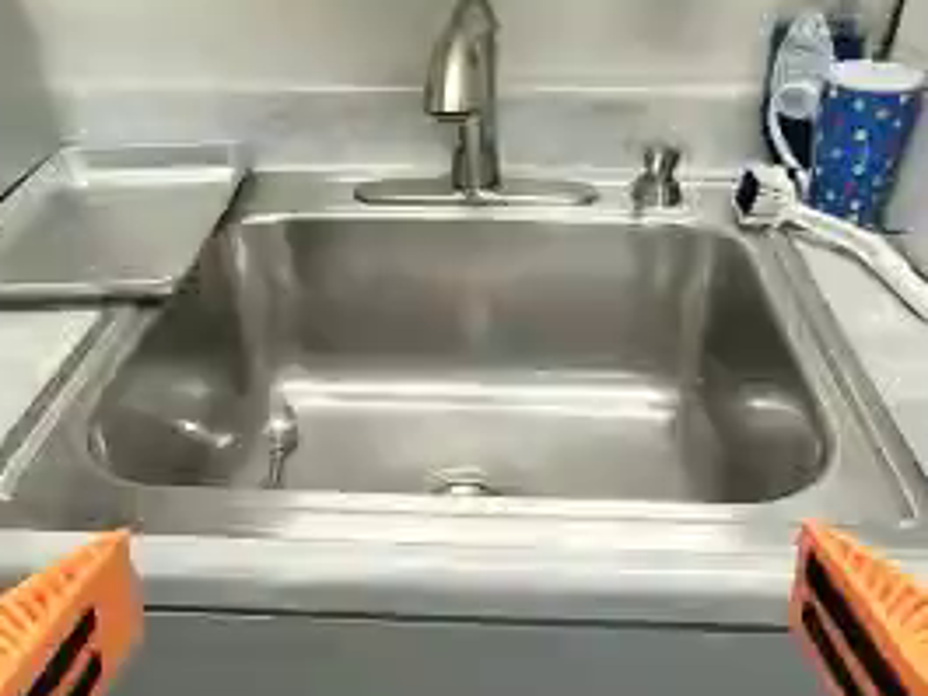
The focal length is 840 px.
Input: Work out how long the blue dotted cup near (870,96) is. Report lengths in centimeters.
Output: Roughly 14.1 cm.
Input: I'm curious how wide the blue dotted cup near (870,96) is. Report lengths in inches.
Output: 3.3 in wide.
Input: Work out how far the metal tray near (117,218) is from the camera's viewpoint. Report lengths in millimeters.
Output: 879 mm, roughly.
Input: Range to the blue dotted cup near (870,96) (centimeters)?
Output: Its depth is about 75.4 cm.
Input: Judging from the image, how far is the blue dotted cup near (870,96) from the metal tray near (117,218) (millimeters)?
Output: ~745 mm
